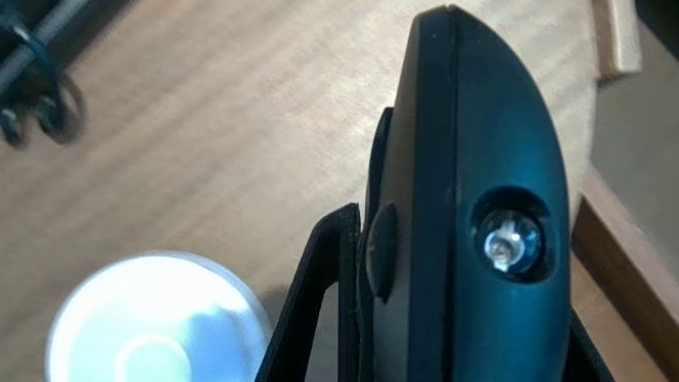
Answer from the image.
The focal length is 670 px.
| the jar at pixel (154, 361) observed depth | 244 millimetres |
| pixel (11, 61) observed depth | 273 millimetres |
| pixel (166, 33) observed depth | 308 millimetres |
